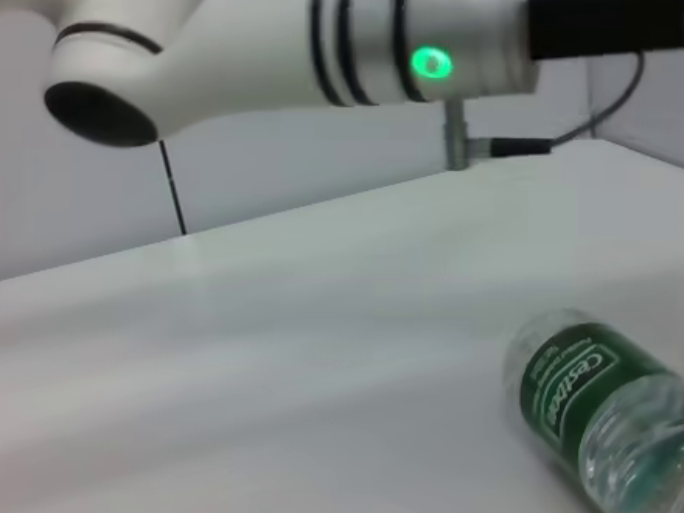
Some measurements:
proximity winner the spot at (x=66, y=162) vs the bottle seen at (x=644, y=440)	The bottle seen at (x=644, y=440)
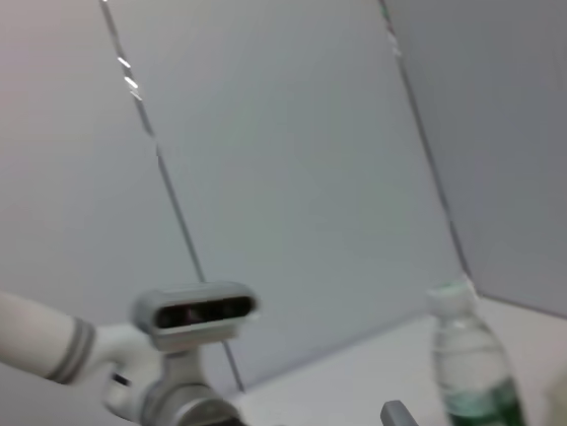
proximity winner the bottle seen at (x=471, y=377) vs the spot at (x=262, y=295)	The bottle seen at (x=471, y=377)
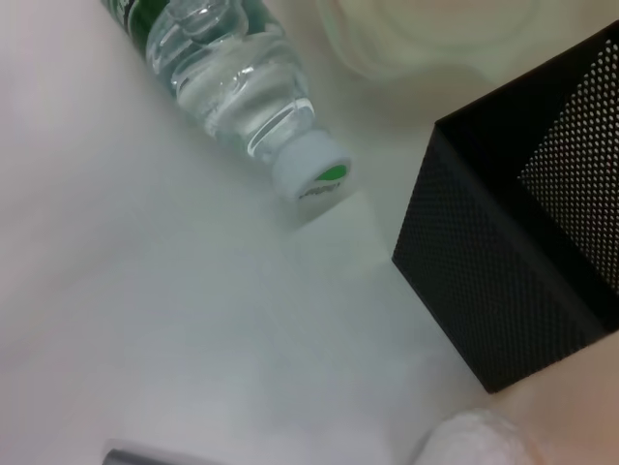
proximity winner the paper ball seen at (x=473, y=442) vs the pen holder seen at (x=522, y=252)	The pen holder
